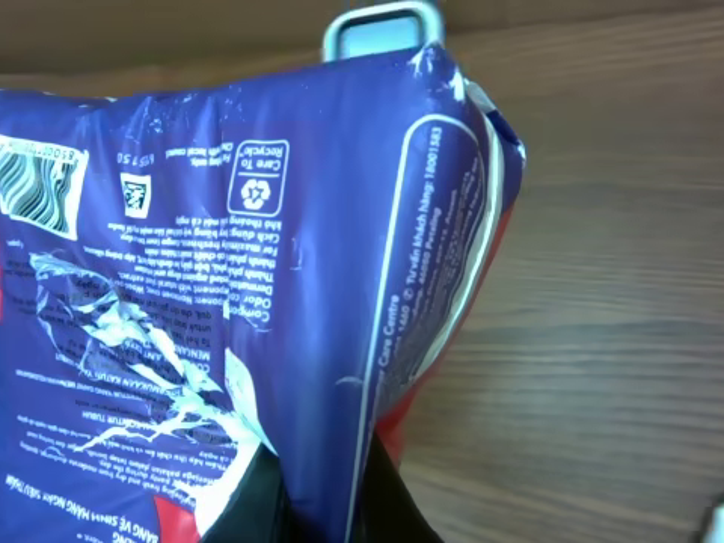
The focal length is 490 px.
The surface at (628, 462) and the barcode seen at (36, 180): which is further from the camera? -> surface at (628, 462)
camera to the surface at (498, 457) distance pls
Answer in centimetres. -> 33.4
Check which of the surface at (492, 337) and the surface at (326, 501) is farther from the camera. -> surface at (492, 337)
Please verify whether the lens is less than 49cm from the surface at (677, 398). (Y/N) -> Y
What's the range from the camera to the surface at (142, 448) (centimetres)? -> 9.6
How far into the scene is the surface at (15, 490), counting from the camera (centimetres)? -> 11.0
